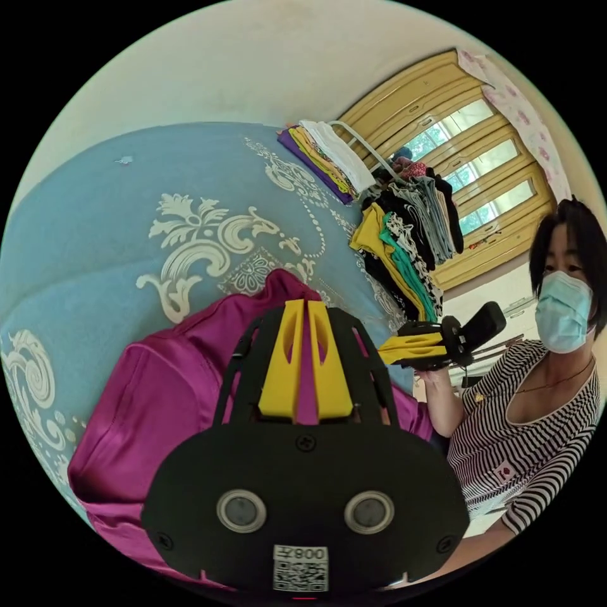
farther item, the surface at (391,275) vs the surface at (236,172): surface at (391,275)
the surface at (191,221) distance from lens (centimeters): 22.1
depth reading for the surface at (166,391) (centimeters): 13.7
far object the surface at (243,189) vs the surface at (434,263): surface at (434,263)
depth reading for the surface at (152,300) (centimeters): 16.1
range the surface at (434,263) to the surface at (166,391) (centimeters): 109.8
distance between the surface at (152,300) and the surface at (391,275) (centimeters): 56.8
